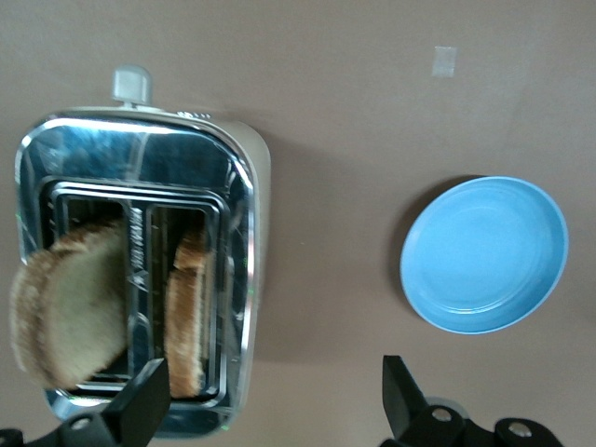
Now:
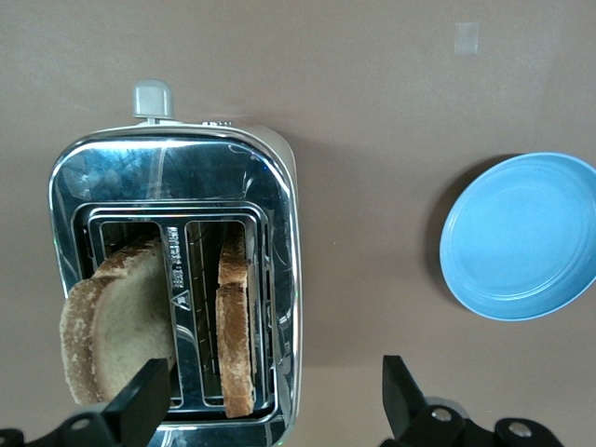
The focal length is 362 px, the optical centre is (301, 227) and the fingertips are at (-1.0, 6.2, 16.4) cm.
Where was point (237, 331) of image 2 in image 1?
[187, 313]
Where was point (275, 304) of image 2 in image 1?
[231, 294]
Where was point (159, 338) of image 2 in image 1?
[114, 316]
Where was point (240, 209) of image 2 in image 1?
[204, 198]
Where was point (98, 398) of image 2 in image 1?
[44, 366]
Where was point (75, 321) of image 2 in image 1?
[28, 289]
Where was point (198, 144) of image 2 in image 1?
[170, 133]
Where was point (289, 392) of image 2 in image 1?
[237, 380]
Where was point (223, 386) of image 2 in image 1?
[169, 366]
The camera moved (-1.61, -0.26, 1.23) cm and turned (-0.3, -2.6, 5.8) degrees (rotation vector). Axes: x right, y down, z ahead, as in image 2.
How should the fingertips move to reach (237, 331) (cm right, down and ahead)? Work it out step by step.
Match in image 1: (187, 313)
Lens distortion: small
Corrected for the turn = (187, 313) rotated by (0.3, 2.6, -5.8) degrees = (214, 320)
Parallax in x = 214 - 237 = -23 px
Pixels from centre = 214 - 301 = -87 px
Depth = (focal length * move right - pixels from centre * move ahead) / parallax = (362 * (-1.61) - (-87) * 1.23) / (-23) = (-582.82 - (-107.01)) / (-23) = -475.81 / (-23) = 20.7 cm
Right of the camera = (x - centre x) * depth / focal length = (237 - 301) * 20.7 / 362 = -3.7 cm
Down from the camera = (y - centre y) * depth / focal length = (331 - 227) * 20.7 / 362 = 5.9 cm
Offset = (right, down, depth) - fingertips = (-3.7, 5.9, 20.7) - (-1.0, 6.2, 16.4) = (-2.7, -0.3, 4.3) cm
If I closed now, would that point be between the fingertips? no
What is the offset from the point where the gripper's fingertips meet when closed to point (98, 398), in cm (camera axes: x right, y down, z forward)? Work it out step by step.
Match in image 1: (44, 366)
Lens distortion: small
Corrected for the turn = (44, 366) rotated by (0.3, 2.6, -5.8) degrees = (83, 383)
Parallax in x = 83 - 98 = -15 px
Pixels from centre = 83 - 301 = -218 px
Depth = (focal length * move right - pixels from centre * move ahead) / parallax = (362 * (-1.61) - (-218) * 1.23) / (-15) = (-582.82 - (-268.14)) / (-15) = -314.68 / (-15) = 21.0 cm
Right of the camera = (x - centre x) * depth / focal length = (98 - 301) * 21.0 / 362 = -11.8 cm
Down from the camera = (y - centre y) * depth / focal length = (398 - 227) * 21.0 / 362 = 9.9 cm
Offset = (right, down, depth) - fingertips = (-11.8, 9.9, 21.0) - (-1.0, 6.2, 16.4) = (-10.8, 3.7, 4.6) cm
If I closed now, would that point be between the fingertips? no
